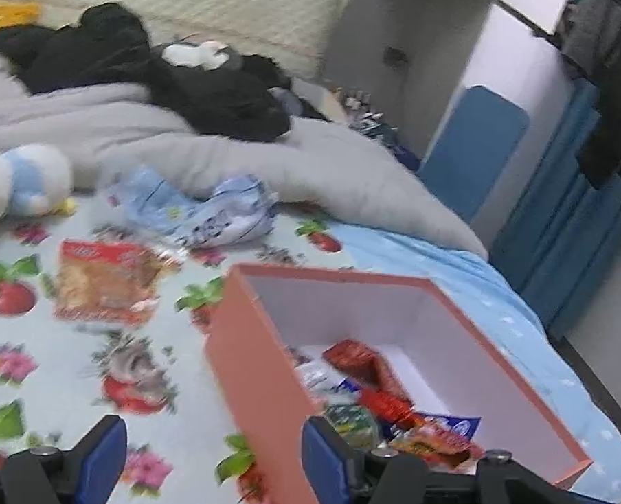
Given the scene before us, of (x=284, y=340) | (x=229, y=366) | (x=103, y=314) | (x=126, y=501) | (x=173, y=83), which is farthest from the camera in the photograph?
(x=173, y=83)

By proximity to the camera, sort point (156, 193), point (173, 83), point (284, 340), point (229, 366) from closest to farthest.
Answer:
point (229, 366), point (284, 340), point (156, 193), point (173, 83)

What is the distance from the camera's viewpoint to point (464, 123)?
2.020 metres

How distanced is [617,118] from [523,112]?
0.493 meters

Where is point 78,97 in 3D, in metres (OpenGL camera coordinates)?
(-0.414, 0.298, -0.853)

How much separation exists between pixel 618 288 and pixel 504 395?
2095 millimetres

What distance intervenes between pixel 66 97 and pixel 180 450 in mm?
698

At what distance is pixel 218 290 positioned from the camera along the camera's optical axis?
68.4cm

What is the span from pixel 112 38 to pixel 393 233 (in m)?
0.790

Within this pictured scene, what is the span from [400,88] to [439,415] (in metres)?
2.050

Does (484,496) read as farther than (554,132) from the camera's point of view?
No

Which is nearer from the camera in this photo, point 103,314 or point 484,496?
point 484,496

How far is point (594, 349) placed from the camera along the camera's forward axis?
2287 mm

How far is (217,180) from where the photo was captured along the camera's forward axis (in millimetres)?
884

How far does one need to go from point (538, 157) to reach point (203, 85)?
6.494 ft

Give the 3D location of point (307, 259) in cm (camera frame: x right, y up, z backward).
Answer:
(-0.5, -1.3, -85.8)

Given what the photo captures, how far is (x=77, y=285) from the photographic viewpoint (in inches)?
22.49

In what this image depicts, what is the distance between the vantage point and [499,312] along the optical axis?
1011mm

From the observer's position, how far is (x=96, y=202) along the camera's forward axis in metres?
0.690

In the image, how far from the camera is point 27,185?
59.7cm

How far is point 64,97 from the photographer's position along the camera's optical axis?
2.742 ft

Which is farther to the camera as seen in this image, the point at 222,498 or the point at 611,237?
the point at 611,237

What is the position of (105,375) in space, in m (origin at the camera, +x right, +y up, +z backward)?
(-0.205, -0.124, -0.478)
